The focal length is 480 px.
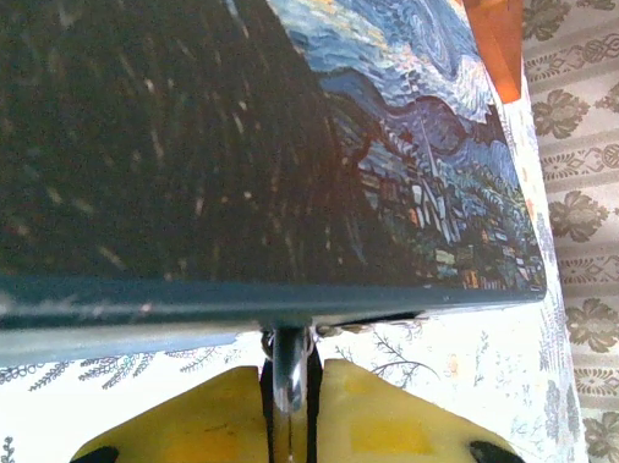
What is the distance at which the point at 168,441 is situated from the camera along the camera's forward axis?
0.220ft

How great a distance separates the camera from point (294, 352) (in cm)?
7.0

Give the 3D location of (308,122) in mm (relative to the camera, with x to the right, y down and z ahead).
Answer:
(0, -15, 66)

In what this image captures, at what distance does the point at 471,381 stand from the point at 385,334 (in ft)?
0.387

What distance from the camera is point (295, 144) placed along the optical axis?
2.43 inches

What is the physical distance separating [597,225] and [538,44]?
0.860 feet

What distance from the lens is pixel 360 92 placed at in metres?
0.080

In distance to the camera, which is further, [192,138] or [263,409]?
[263,409]

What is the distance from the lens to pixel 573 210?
63.9 centimetres

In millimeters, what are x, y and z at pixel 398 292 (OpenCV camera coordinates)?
(13, 9, 73)

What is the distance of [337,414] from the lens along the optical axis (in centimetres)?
7.3

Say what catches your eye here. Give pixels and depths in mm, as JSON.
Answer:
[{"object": "blue swirl-painted tin box", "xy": [256, 106], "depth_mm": 58}, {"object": "silvery shackle", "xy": [289, 424], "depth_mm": 72}]

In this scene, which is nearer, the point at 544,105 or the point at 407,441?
the point at 407,441

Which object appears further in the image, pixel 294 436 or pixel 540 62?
pixel 540 62

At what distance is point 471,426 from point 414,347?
8.20 inches

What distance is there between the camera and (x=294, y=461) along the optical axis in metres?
0.074

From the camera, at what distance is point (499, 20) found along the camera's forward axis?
0.483 meters

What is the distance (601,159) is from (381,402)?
665 mm
